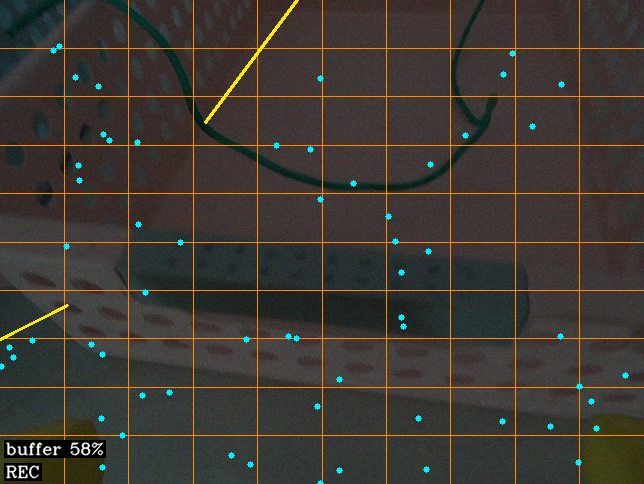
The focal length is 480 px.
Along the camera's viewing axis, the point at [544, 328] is 9.9 centimeters out.
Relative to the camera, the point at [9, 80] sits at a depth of 14.6 centimeters.
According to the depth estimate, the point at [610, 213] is 18.7 centimeters from the camera.
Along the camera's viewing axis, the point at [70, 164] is 16.9 centimeters out.
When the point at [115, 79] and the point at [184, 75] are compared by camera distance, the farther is the point at [184, 75].
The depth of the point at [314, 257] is 9.3 centimeters.
